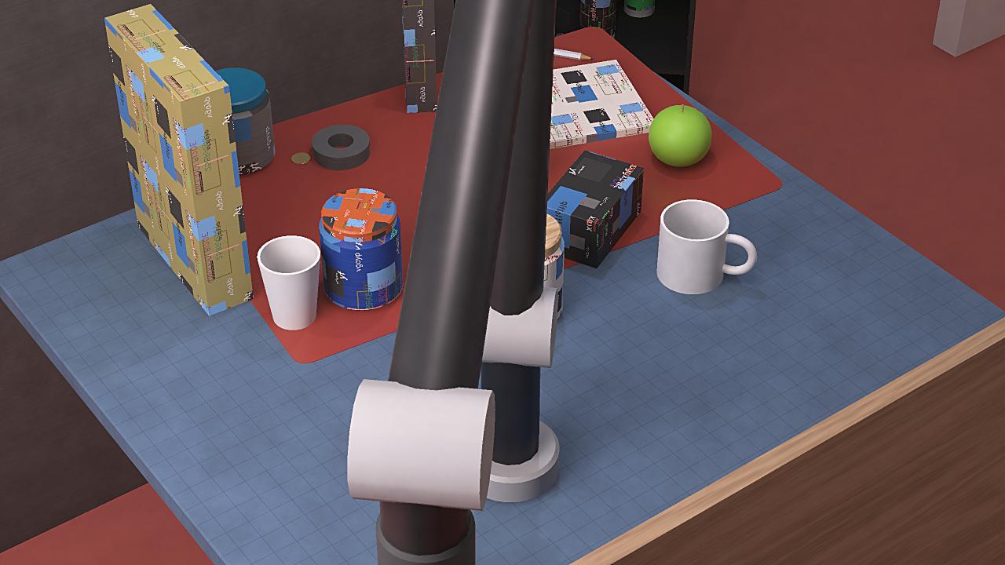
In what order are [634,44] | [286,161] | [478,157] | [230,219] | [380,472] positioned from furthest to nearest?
[634,44] → [286,161] → [230,219] → [478,157] → [380,472]

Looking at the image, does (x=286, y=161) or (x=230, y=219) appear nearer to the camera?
(x=230, y=219)

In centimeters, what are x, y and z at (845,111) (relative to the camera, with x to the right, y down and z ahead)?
(72.1, -36.1, 373.8)

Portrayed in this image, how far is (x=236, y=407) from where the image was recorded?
6.112ft

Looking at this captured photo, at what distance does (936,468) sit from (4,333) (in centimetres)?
140.8

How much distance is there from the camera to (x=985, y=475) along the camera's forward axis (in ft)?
5.97

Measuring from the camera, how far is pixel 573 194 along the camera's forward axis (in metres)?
2.04

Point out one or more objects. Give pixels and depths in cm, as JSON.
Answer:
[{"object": "jar", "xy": [361, 249], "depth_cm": 192.0}]

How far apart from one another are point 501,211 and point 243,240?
2.599ft

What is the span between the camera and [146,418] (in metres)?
1.85

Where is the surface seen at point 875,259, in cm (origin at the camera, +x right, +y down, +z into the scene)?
(43.1, -2.7, 205.7)

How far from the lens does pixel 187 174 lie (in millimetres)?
1858

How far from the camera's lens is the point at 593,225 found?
6.575 feet

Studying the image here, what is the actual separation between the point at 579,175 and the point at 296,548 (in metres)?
0.60

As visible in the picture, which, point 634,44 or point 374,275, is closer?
point 374,275

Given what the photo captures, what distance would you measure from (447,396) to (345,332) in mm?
877

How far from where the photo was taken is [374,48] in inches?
106.31

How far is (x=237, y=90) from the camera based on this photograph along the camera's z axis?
2.13 metres
